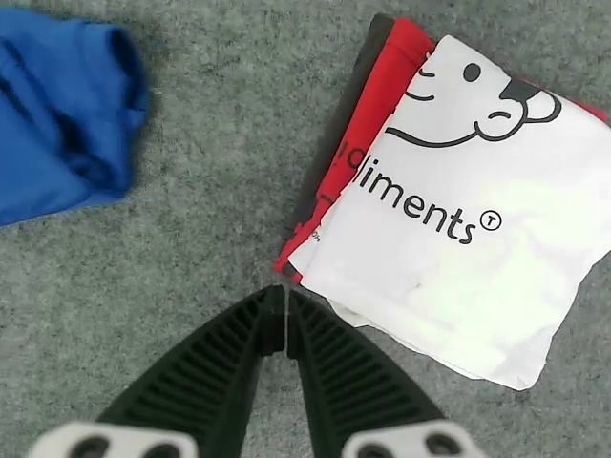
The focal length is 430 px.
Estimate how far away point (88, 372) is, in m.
0.27
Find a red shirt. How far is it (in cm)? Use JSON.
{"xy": [382, 106], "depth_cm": 25.4}
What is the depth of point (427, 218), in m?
0.24
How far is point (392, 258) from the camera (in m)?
0.24
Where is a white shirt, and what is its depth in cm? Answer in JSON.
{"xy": [458, 230], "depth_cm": 24.6}
